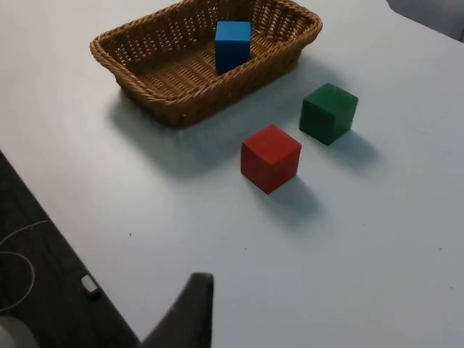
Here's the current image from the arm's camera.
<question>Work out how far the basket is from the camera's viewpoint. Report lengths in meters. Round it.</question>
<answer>0.68 m.</answer>
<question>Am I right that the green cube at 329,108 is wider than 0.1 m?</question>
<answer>Nope.</answer>
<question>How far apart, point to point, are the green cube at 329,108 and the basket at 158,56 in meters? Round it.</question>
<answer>0.29 m.</answer>
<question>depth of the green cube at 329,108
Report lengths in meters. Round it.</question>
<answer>0.54 m.</answer>
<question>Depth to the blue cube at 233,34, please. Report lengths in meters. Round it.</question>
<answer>0.62 m.</answer>
